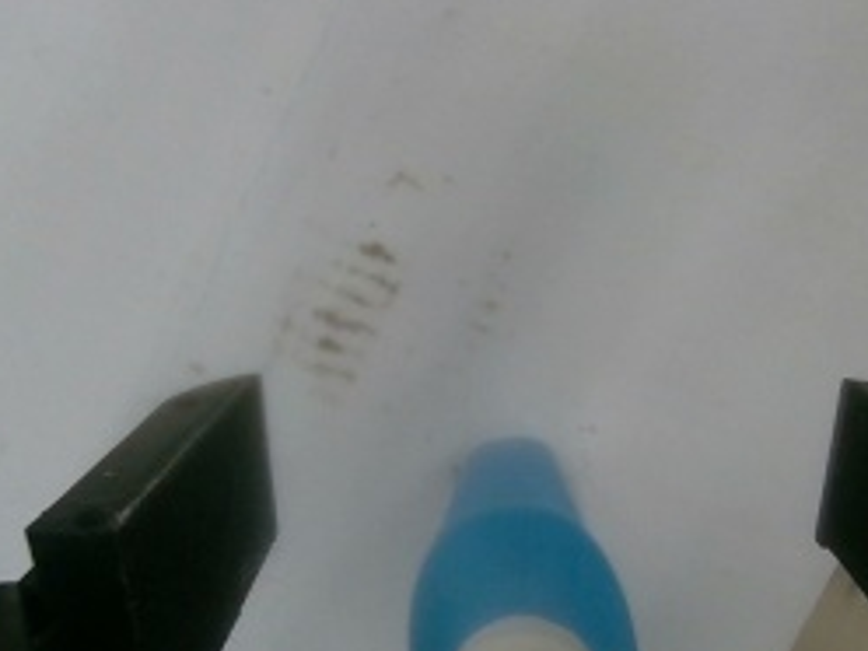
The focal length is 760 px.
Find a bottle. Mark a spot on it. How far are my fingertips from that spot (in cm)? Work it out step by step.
Where the fingertips would meet: pixel (537, 446), depth ≈ 11.4 cm
Bottle: pixel (523, 635), depth ≈ 14.9 cm
Ahead = object depth - fingertip depth = 14.9 - 11.4 = 3.5 cm
Right of the fingertips ≈ 0.0 cm
Down from the fingertips ≈ 3.9 cm
Total distance = √(ahead² + right² + down²) = √(3.5² + 0.0² + 3.9²) = 5.2 cm
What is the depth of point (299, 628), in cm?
33.9
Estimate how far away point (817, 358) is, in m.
0.322
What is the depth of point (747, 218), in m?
0.321
